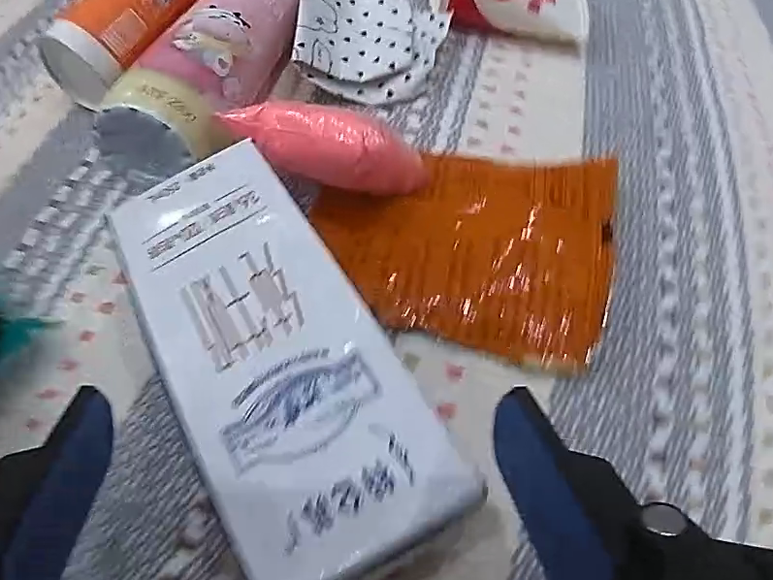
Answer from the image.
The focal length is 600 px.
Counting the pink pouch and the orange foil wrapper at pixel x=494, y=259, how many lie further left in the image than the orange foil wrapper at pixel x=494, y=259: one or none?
one
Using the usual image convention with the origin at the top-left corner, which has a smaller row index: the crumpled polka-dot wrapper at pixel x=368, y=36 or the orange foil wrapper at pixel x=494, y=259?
the crumpled polka-dot wrapper
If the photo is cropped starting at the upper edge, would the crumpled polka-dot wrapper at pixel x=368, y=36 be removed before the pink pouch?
yes
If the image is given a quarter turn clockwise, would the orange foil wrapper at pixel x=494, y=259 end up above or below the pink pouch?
below
